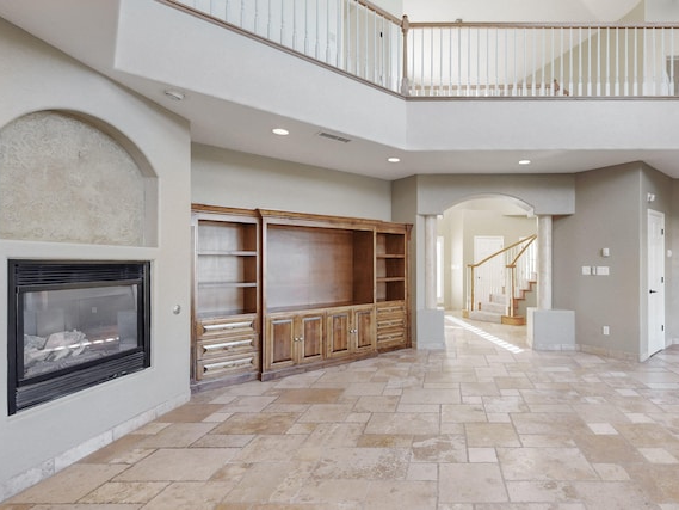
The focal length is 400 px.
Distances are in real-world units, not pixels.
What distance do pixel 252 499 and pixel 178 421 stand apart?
1385 mm

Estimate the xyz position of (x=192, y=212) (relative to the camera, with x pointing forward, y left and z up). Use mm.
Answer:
(4005, 1463, 429)

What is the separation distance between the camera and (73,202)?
282cm

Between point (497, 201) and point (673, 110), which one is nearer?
point (673, 110)

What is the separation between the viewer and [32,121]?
8.37ft

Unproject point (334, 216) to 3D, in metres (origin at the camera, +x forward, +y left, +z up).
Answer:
(5.25, 0.06, 0.50)

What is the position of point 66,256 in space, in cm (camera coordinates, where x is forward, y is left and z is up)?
(262, 178, -1)

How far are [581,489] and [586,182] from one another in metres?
4.68

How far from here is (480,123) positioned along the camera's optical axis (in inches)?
183

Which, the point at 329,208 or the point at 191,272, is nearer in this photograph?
the point at 191,272

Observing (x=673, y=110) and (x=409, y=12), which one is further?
(x=409, y=12)

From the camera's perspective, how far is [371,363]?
206 inches

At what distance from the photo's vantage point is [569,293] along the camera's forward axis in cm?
597

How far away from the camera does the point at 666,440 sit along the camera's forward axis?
2.96 meters

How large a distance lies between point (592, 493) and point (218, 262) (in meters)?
3.90

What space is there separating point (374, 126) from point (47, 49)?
287 centimetres

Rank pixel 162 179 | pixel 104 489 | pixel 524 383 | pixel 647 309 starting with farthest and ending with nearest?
pixel 647 309
pixel 524 383
pixel 162 179
pixel 104 489

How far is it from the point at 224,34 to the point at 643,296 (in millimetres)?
5814

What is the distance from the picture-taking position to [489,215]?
11027 millimetres

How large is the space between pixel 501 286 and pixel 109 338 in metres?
8.33

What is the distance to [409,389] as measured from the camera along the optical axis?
4152 mm

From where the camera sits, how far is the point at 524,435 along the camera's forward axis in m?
3.05

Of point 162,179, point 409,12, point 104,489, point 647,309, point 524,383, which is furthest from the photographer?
point 409,12
